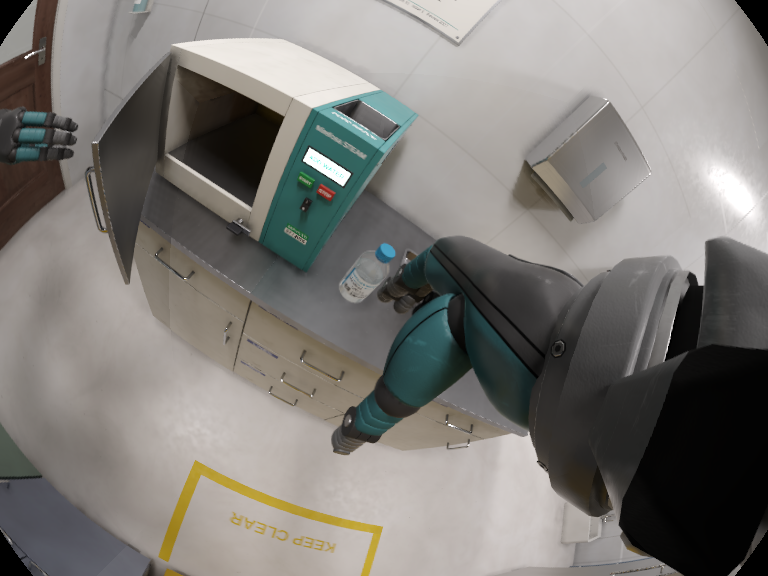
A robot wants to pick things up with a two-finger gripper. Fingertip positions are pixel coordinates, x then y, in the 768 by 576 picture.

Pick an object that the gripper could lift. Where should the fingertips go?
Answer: [[370, 249], [390, 267]]

